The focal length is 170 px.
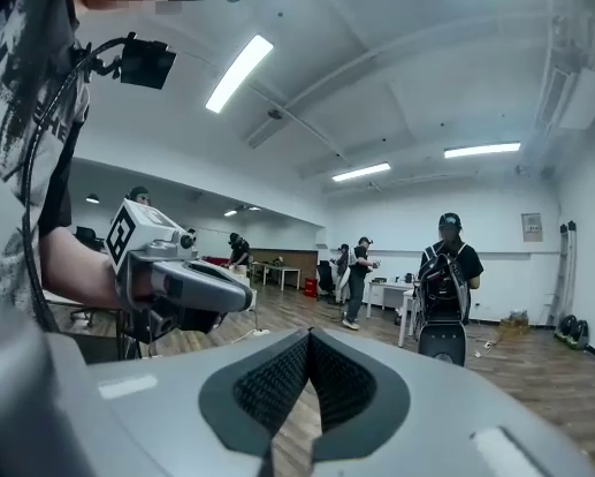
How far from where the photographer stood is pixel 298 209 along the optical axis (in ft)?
14.64

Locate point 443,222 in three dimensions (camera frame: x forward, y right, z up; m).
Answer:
(1.091, 1.137, 0.130)

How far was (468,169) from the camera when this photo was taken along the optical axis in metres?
2.62

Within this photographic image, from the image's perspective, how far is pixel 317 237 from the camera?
5513mm

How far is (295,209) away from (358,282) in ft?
7.94

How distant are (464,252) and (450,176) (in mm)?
3424

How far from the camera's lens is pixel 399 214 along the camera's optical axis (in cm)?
392.6

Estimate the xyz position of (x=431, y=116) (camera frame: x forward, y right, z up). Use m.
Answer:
(2.037, 2.136, 2.032)

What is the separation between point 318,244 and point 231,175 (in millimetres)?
3301

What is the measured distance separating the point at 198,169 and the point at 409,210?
4.64 m

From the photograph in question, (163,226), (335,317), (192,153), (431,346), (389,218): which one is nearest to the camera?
(163,226)

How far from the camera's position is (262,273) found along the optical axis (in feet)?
22.27

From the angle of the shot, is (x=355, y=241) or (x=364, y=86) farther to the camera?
(x=355, y=241)

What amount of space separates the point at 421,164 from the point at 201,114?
4659 millimetres

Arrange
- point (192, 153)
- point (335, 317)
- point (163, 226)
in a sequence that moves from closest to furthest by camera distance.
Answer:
point (163, 226)
point (192, 153)
point (335, 317)

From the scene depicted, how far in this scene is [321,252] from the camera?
5.50 m

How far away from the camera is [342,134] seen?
9.932ft

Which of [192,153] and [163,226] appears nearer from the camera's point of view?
[163,226]

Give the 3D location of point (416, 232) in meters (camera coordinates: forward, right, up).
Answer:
(3.625, 2.835, 0.168)

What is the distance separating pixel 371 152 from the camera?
332.6 cm

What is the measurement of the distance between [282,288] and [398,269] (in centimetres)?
383.8

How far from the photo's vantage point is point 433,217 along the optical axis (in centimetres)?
335.3

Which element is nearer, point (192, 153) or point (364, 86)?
point (364, 86)
